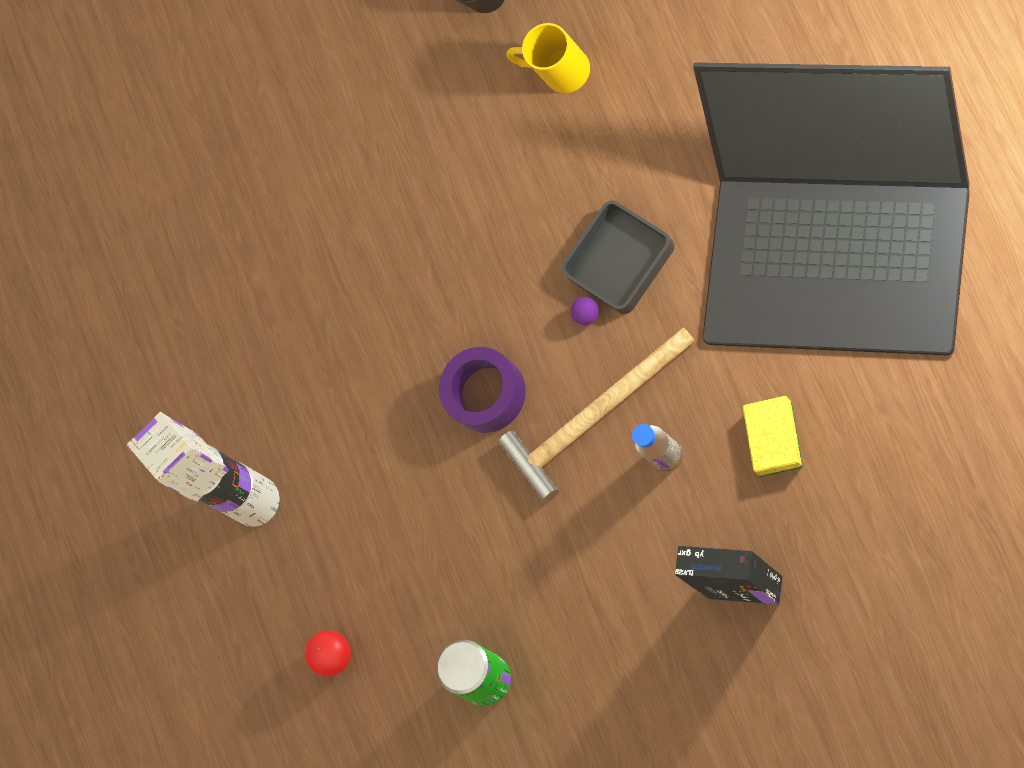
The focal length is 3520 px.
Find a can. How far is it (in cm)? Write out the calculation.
Location: (473, 672)
Endpoints: (461, 696), (486, 649)
Size in the image = √((486 - 461)² + (696 - 649)²) = 53 px
Actual size ≈ 7.1 cm
Distance from the camera = focal length · actual size / size in the image = 3520 · 7.1 / 53 = 471.5 cm
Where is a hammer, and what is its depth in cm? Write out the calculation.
Location: (587, 417)
Endpoints: (521, 472), (694, 340)
Size in the image = √((694 - 521)² + (472 - 340)²) = 218 px
Actual size ≈ 30.2 cm
Distance from the camera = focal length · actual size / size in the image = 3520 · 30.2 / 218 = 487.6 cm
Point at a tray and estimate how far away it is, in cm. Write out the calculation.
Location: (618, 257)
Endpoints: (593, 294), (643, 219)
Size in the image = √((643 - 593)² + (294 - 219)²) = 90 px
Actual size ≈ 12.8 cm
Distance from the camera = focal length · actual size / size in the image = 3520 · 12.8 / 90 = 500.6 cm
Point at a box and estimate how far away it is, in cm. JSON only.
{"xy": [728, 574], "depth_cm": 459.9}
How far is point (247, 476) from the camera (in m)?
4.895
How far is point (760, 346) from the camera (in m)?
4.838
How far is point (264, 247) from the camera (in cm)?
511.8
